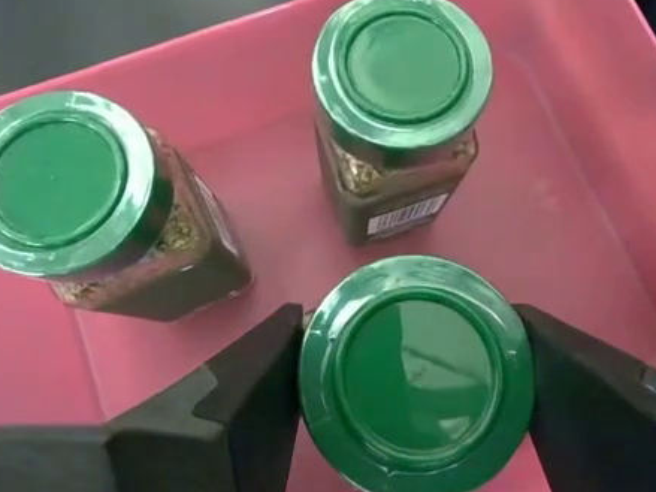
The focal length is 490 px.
**Question:** Straight-line distance, gripper fingertips to the green-lidded jar located at [414, 373]? Give it in inches.
**Answer:** 0.9

